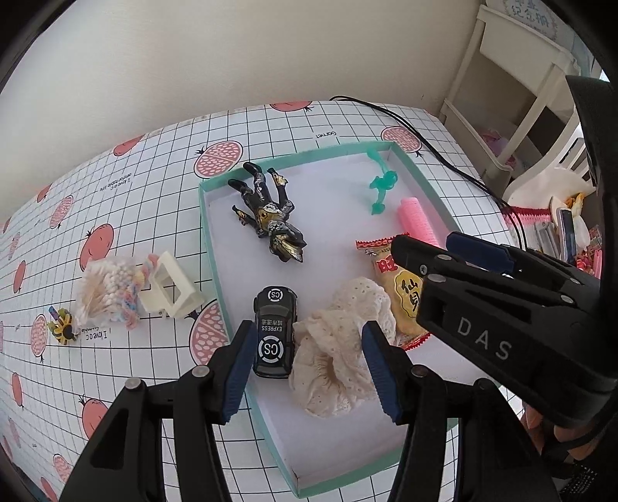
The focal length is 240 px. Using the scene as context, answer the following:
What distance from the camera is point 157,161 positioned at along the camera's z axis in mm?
267

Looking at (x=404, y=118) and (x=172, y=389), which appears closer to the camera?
(x=172, y=389)

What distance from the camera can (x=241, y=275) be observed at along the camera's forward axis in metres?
0.207

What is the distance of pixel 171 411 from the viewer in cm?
5.6

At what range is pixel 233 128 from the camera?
0.291 m

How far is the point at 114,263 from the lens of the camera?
0.594 ft

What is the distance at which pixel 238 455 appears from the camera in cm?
14.8

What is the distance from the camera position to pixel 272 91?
0.356 m

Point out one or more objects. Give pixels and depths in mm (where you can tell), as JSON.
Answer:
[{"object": "cream lace scrunchie", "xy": [336, 355]}, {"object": "small yellow-black toy", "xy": [62, 328]}, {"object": "red-and-yellow snack packet", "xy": [398, 285], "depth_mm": 181}, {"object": "black toy car", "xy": [275, 331], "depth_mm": 162}, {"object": "teal-rimmed white tray", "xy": [209, 239], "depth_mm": 194}]

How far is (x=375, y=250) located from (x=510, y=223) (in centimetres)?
25.6

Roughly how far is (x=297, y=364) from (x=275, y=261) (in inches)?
3.76

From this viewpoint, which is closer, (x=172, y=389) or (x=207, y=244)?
(x=172, y=389)

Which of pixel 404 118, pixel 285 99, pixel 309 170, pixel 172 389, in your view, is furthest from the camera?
pixel 285 99

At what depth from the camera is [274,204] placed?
0.198 metres

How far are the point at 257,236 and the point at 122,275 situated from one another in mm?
148

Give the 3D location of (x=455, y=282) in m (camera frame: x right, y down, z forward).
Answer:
(0.053, 0.006, 0.072)

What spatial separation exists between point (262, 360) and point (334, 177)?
20.1 centimetres

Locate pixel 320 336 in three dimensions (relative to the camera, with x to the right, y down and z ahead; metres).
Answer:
(0.007, 0.043, 0.140)
